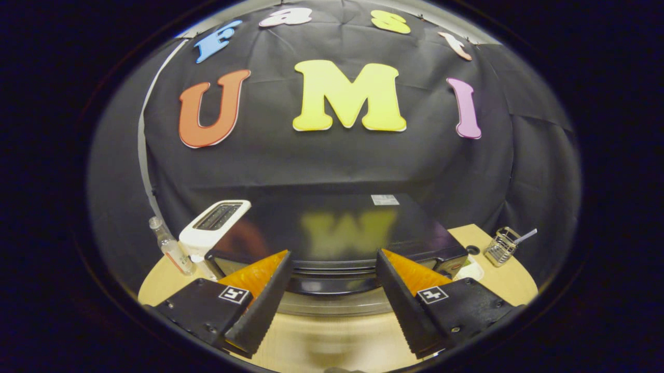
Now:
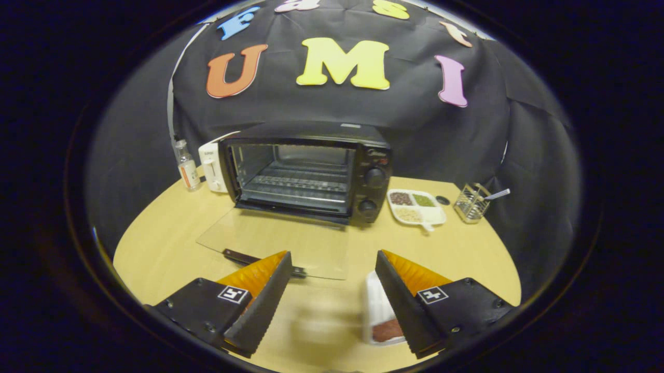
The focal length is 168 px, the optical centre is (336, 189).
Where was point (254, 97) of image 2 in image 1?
[239, 148]
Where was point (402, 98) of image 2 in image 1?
[421, 141]
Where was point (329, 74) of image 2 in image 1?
[335, 113]
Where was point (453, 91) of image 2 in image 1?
[468, 122]
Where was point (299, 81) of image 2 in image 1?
[296, 125]
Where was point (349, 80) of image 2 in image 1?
[360, 121]
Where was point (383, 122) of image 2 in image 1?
[404, 175]
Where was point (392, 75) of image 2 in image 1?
[407, 110]
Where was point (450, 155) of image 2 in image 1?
[467, 194]
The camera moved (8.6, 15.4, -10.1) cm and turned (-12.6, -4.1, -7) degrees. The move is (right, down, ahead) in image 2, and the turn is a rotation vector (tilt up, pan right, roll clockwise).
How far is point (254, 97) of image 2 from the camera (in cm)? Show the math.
Match in image 1: (239, 148)
Lens distortion: too large to triangulate
Depth ~ 51.5 cm
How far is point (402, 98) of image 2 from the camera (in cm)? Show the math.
Match in image 1: (421, 141)
Lens distortion: too large to triangulate
Depth ~ 51.1 cm
